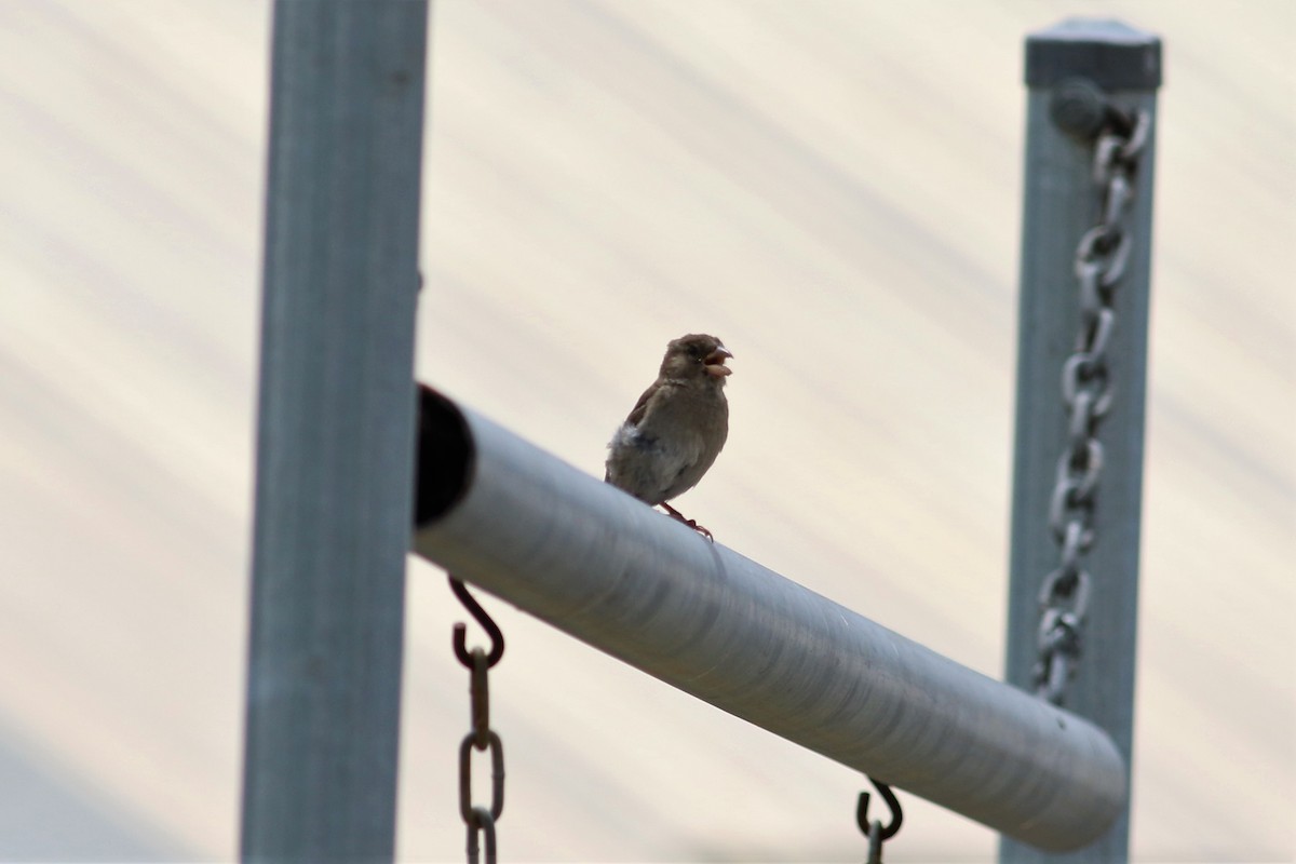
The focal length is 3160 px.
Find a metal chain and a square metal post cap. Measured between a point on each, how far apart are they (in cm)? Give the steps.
Metal chain: at (1084, 404), depth ≈ 184.2 cm
Square metal post cap: at (1094, 54), depth ≈ 189.0 cm
Offset in the image plane ≈ 21.0 cm
Depth offset = 189.0 − 184.2 = 4.8 cm
Distance = √(offset in the image plane² + depth offset²) = √(21.0² + 4.8²) = 21.5 cm
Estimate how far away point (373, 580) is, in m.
1.188
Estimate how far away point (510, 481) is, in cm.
123.2
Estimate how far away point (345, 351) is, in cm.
118.9
